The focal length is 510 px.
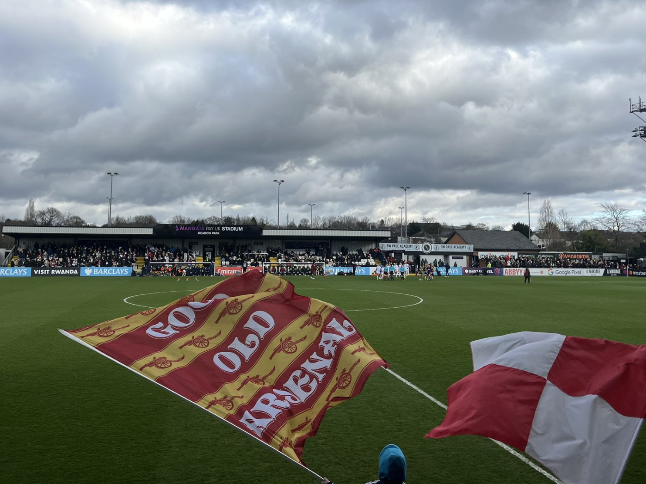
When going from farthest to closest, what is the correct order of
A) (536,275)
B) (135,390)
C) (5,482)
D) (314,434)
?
(536,275) > (135,390) > (5,482) > (314,434)

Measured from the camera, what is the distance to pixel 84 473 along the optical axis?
6436 millimetres

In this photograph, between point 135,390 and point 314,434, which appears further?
point 135,390

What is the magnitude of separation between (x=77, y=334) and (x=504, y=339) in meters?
4.49

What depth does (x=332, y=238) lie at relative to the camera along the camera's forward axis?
2886 inches

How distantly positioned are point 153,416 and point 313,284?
109ft

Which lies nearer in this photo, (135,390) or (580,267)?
(135,390)

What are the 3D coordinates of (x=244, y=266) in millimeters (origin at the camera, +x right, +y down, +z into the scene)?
(-9129, 2872, 59741)

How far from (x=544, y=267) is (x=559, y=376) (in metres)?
70.3

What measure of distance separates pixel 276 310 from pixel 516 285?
1577 inches

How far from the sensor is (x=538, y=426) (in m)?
4.44

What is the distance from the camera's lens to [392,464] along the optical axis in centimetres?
385

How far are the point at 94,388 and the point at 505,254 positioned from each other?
71709mm

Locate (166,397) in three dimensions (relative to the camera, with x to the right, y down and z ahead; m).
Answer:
(-3.02, 3.01, 9.97)

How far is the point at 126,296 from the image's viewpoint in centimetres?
2985

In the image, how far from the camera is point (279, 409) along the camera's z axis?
517 centimetres

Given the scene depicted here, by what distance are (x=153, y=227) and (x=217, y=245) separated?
8693 mm

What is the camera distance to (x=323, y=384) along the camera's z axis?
570 centimetres

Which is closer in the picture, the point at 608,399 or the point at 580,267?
the point at 608,399

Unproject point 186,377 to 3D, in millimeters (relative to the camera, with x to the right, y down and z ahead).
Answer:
(-1383, 1374, 5235)

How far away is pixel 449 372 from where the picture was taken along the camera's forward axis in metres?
11.7

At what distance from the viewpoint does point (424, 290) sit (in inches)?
1441

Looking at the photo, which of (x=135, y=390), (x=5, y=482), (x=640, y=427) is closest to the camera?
(x=640, y=427)
